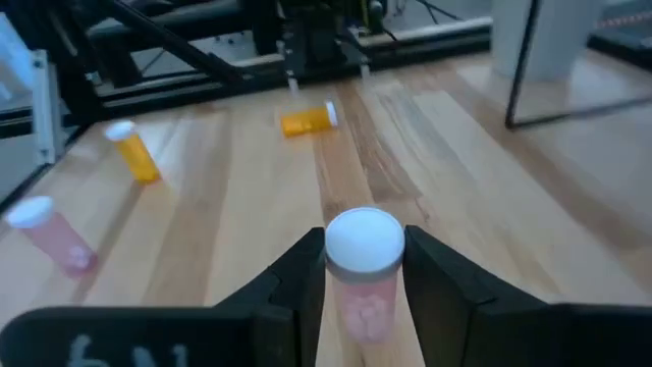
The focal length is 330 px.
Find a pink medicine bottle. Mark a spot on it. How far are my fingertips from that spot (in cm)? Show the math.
Where the fingertips would meet: at (362, 241), depth ≈ 10.9 cm
Pink medicine bottle: at (365, 238), depth ≈ 11.1 cm
Ahead = object depth − fingertip depth = 11.1 − 10.9 = 0.2 cm
Right of the fingertips ≈ 0.1 cm
Down from the fingertips ≈ -0.1 cm
Total distance = √(ahead² + right² + down²) = √(0.2² + 0.1² + (-0.1)²) = 0.2 cm
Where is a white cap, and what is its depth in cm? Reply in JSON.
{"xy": [33, 210], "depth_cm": 22.4}
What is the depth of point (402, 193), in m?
0.28
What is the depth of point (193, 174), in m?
0.34
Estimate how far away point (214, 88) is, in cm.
48.5
